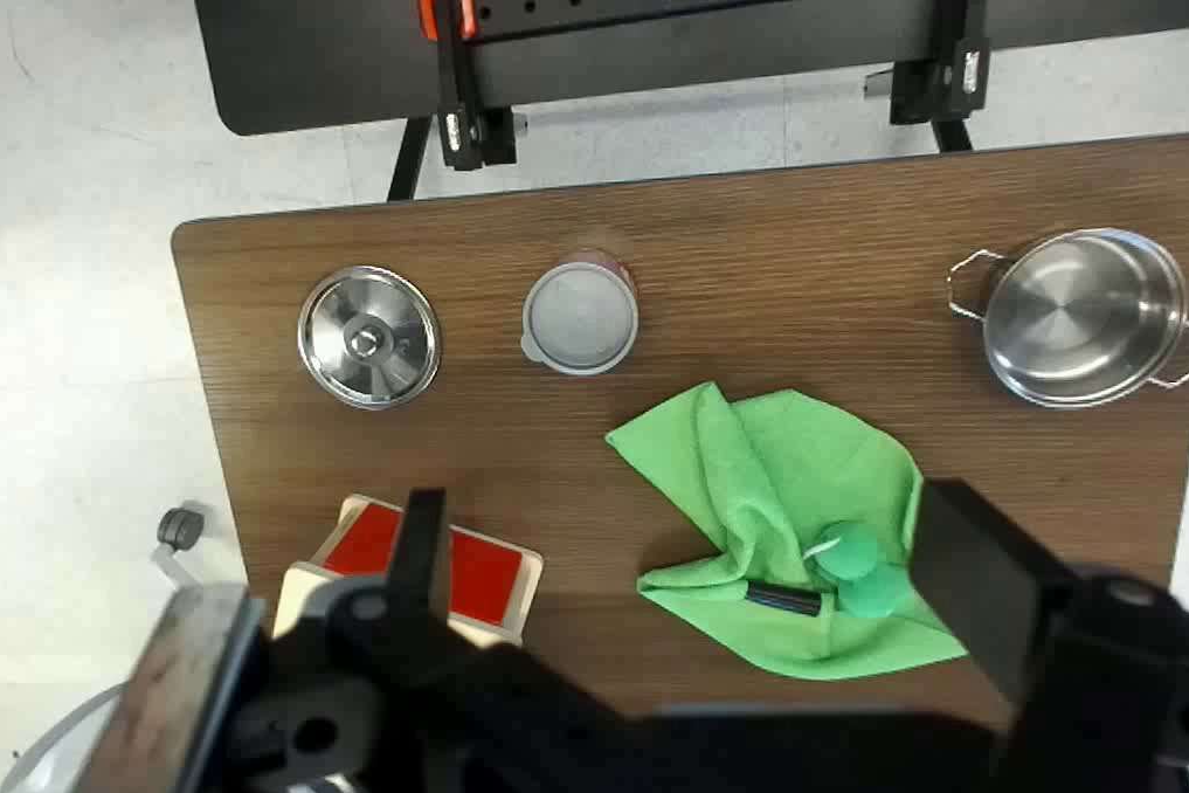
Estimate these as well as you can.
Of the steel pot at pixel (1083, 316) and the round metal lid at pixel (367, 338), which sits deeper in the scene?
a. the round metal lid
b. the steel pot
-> a
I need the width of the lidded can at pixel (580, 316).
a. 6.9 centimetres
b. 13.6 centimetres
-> a
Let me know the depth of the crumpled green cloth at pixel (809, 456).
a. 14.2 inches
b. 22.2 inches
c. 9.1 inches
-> b
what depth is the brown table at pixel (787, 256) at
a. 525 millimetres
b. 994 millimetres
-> a
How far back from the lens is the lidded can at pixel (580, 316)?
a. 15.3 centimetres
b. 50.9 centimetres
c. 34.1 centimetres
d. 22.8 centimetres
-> b
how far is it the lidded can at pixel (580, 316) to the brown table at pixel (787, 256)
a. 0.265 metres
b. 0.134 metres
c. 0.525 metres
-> b
